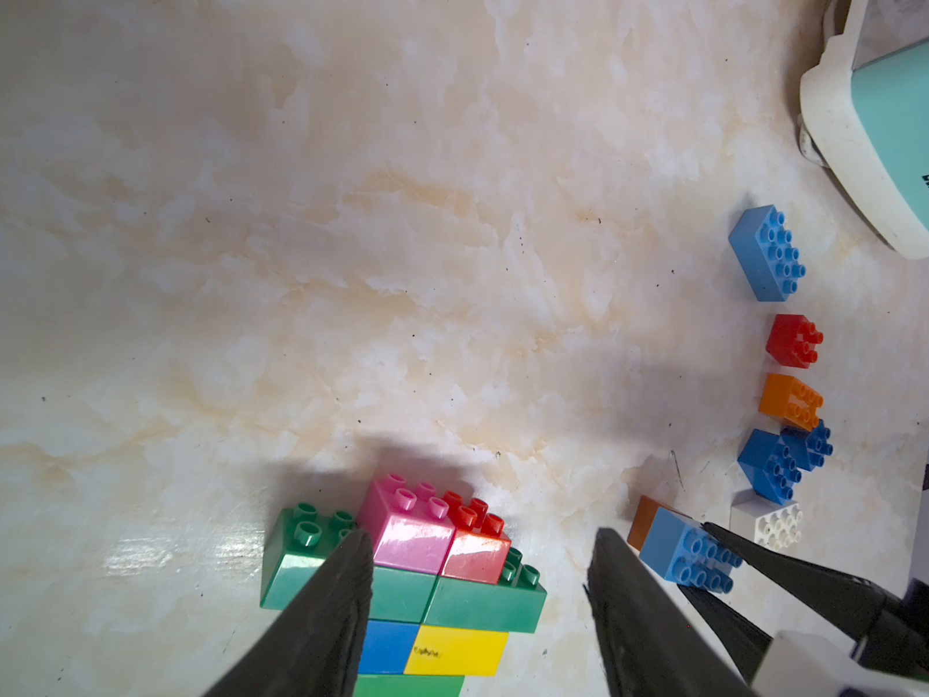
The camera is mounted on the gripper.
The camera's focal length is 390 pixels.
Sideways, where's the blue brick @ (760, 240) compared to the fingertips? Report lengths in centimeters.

20.3 centimeters to the right to line up with the blue brick @ (760, 240).

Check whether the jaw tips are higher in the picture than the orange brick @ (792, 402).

No.

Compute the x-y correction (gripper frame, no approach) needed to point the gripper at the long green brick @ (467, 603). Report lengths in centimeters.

The sideways and vertical offset from the gripper's axis to the long green brick @ (467, 603) is 0.4 centimeters to the left and 8.6 centimeters down.

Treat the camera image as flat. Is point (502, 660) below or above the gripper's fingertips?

Point (502, 660) appears below the gripper's fingertips in the camera image.

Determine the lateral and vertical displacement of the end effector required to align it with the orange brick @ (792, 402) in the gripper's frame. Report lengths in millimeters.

Aligning the claw with the orange brick @ (792, 402) in the gripper's own frame takes 253 millimeters to the right and 98 millimeters down.

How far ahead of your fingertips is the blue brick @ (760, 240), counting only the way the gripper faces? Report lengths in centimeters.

21.3 centimeters along the approach axis.

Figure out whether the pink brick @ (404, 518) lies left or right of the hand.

My answer: left.

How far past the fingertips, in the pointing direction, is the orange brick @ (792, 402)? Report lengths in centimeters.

About 19.2 centimeters.

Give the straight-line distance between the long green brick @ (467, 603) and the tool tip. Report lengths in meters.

About 0.094 meters from the long green brick @ (467, 603).

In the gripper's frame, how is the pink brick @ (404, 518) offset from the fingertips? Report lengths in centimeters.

The fingertips will meet the pink brick @ (404, 518) after a gripper-frame move of 2.8 centimeters to the left, 4.2 centimeters down and 4.4 centimeters forward.

